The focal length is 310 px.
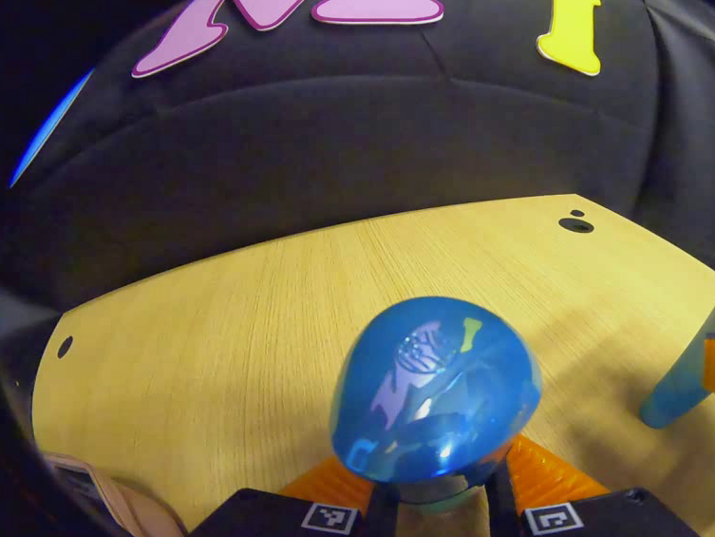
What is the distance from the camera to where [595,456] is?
0.106m

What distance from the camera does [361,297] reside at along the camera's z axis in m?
0.288

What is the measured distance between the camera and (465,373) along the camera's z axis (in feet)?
0.218

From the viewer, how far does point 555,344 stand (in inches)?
7.63

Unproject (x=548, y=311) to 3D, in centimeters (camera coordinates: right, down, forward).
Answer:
(16.4, 4.0, 22.8)

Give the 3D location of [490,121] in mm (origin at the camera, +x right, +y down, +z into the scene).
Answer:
(166, -245, 363)

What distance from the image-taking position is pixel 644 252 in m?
0.285

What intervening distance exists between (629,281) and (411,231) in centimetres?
27.8

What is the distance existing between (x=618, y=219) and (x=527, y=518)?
0.550 m

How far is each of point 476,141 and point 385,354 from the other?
41.5 centimetres

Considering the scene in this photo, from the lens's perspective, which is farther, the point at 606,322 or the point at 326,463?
the point at 606,322

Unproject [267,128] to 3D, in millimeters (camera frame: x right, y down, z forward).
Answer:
(-122, -188, 325)

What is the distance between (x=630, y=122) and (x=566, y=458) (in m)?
0.683

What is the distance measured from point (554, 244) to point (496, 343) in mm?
328

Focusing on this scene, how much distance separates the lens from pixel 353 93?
1.035 feet

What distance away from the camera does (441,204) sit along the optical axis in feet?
1.483

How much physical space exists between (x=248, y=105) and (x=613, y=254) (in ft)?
1.641

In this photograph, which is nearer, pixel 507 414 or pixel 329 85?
pixel 507 414

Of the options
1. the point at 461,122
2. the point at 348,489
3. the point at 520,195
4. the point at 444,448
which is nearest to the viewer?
the point at 444,448

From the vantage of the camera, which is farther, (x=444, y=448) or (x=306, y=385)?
(x=306, y=385)

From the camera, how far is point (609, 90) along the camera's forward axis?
32.5cm

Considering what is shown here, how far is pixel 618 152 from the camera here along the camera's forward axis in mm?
415

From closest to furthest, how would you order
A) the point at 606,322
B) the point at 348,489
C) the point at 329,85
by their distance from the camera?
the point at 348,489 < the point at 606,322 < the point at 329,85
